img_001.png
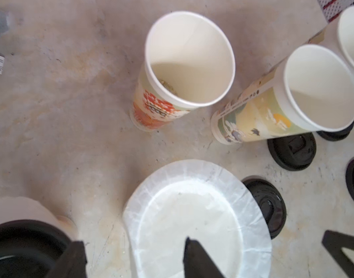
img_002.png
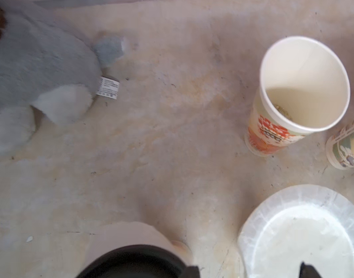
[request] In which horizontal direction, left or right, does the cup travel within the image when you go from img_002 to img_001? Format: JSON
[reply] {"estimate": "left"}
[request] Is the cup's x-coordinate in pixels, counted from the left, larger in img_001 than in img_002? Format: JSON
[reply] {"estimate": "no"}
